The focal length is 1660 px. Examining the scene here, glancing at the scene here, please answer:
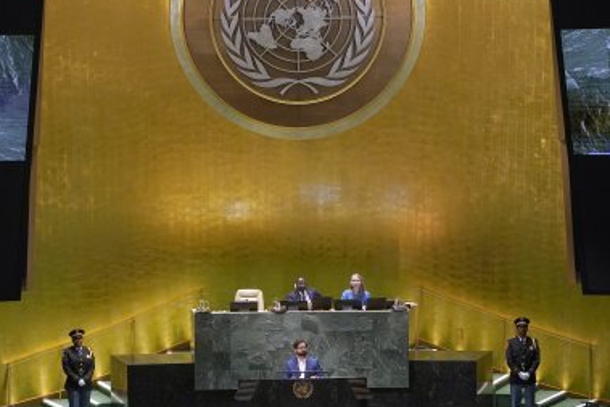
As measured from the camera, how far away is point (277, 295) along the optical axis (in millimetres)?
26749

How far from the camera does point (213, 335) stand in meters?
23.4

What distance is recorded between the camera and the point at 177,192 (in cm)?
2664

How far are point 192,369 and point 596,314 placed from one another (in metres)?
6.67

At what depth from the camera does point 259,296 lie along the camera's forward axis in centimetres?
2416

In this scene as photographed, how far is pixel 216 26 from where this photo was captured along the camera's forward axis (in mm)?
26515

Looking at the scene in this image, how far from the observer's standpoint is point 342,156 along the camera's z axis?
2677cm

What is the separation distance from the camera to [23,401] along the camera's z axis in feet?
83.9

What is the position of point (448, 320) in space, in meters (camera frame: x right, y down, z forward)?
(2.29, 1.88, 26.53)

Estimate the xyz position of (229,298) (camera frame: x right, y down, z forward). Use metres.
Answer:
(-1.21, 1.52, 26.67)

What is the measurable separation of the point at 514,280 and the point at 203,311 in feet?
18.4

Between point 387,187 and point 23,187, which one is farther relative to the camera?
point 387,187

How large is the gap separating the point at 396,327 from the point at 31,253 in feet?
18.7

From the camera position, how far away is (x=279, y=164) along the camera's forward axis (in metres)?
26.8

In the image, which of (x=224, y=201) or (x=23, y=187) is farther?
(x=224, y=201)

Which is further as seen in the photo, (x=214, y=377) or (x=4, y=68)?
(x=214, y=377)

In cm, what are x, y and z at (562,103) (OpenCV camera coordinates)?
(303, -117, 1962)

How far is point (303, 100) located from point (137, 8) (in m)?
3.01

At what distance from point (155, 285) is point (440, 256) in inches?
180

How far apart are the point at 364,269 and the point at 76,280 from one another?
4.61 meters

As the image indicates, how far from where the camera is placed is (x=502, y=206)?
2648 centimetres
